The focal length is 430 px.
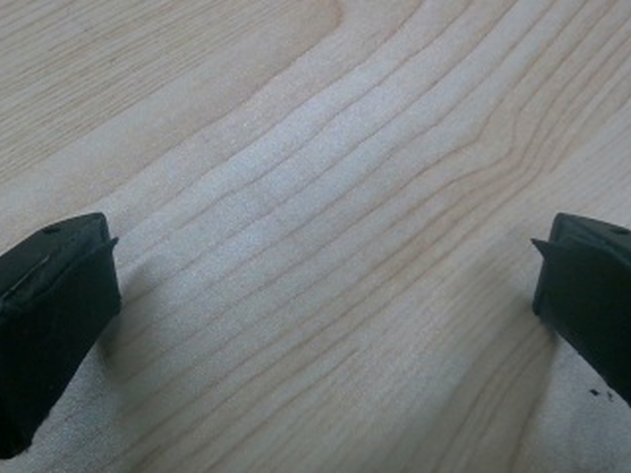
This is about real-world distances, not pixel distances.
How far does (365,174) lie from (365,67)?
1.37 inches

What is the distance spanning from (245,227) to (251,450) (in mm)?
50

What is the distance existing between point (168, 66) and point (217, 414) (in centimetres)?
9.5

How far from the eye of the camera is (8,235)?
0.333ft

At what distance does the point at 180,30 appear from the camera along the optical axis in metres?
0.126

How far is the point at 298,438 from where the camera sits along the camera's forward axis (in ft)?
0.298

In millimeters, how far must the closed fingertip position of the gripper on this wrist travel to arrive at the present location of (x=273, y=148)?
30

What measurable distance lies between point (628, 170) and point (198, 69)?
121 millimetres

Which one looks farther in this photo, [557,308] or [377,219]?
[377,219]

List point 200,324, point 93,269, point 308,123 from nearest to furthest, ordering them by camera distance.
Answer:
point 93,269, point 200,324, point 308,123

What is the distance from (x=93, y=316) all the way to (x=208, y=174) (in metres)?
0.048

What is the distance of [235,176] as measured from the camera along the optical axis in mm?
111

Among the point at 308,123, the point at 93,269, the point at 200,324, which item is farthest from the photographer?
the point at 308,123

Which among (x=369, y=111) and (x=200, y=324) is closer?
(x=200, y=324)

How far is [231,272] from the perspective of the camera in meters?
0.102

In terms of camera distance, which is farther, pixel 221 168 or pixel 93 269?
pixel 221 168

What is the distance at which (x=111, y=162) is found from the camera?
11.0 cm

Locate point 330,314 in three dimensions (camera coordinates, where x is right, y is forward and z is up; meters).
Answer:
(0.003, 0.100, -0.018)

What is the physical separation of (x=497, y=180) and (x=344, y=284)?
50mm

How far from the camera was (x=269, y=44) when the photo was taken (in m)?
0.126

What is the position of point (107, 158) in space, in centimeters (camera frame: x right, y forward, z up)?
(-5.5, 11.0, 2.1)

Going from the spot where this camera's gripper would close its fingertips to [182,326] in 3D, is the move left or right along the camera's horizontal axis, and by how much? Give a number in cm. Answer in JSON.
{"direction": "left", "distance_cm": 3.5}

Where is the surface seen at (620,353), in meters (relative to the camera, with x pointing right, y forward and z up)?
(0.048, 0.070, -0.019)

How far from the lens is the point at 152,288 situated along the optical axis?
0.327ft

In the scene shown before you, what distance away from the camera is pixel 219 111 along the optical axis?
11.7cm

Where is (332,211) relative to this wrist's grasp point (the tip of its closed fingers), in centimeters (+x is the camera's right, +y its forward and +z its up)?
(0.0, -0.3, 0.8)

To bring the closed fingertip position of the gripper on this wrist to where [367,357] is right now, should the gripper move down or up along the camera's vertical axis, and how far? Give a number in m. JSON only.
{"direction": "down", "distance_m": 0.025}
